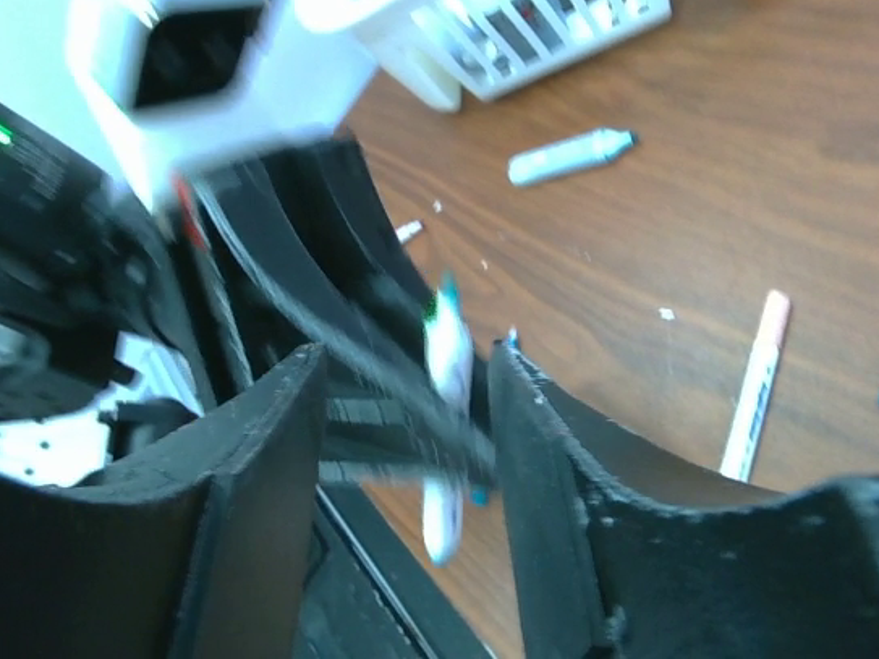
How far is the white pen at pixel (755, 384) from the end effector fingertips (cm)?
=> 26.6
